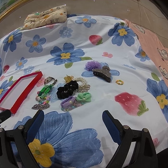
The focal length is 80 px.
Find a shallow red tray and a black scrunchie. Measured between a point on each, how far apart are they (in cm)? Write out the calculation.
Shallow red tray: pixel (23, 92), depth ≈ 30.1 cm
Black scrunchie: pixel (67, 89), depth ≈ 29.7 cm
Offset in the image plane ≈ 19.7 cm
Depth offset = 30.1 − 29.7 = 0.4 cm
Straight-line distance = √(offset in the image plane² + depth offset²) = √(19.7² + 0.4²) = 19.7 cm
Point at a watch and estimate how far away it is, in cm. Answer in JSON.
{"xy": [50, 80], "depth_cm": 38.6}
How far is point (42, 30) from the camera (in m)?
0.497
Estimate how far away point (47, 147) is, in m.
0.140
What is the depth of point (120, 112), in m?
0.174
